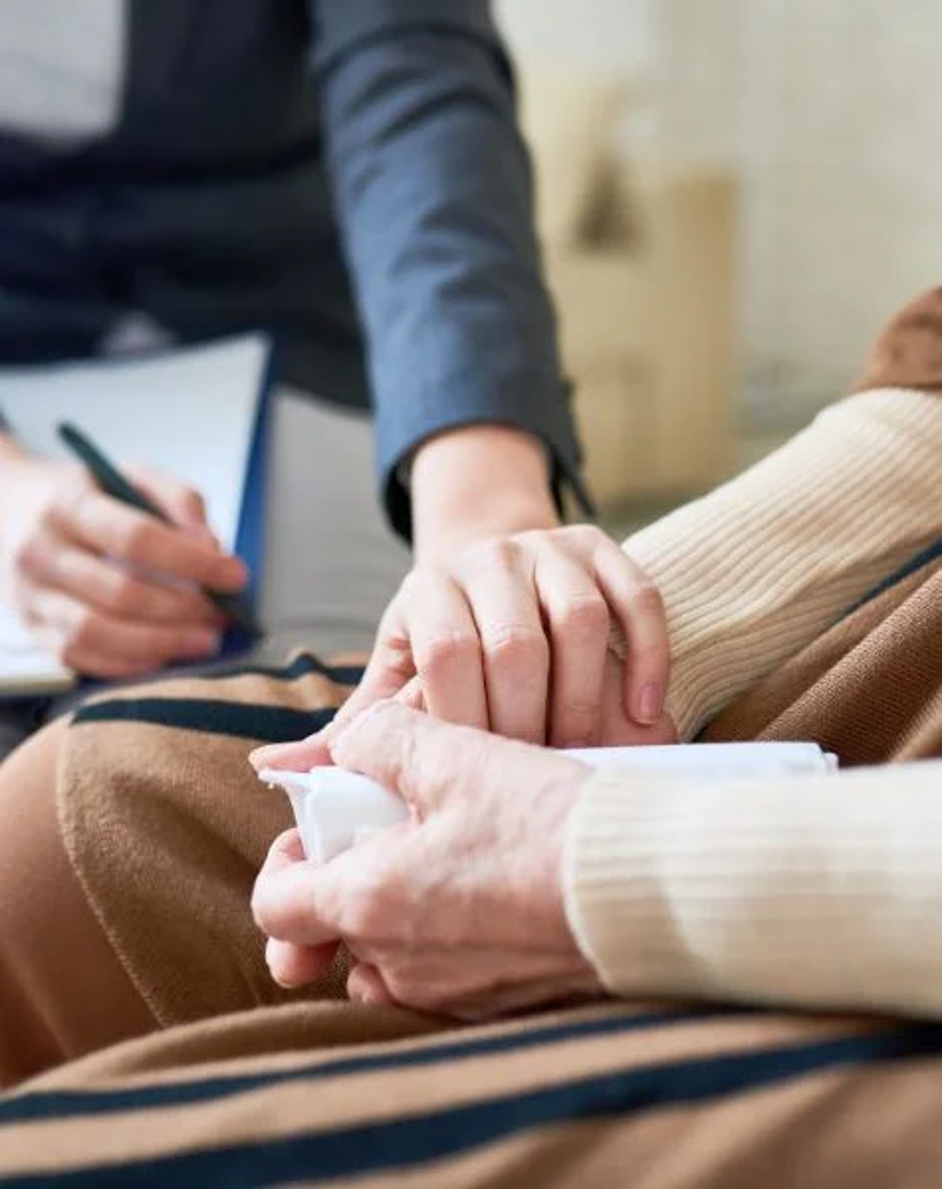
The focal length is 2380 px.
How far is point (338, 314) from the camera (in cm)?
124.3
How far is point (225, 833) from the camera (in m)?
0.753
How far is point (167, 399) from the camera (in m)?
1.125
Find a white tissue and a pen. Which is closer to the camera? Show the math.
White tissue: at (377, 807), depth ≈ 68.6 cm
Pen: at (143, 504), depth ≈ 99.9 cm
Comparison: 68.6 < 99.9
Closer: white tissue
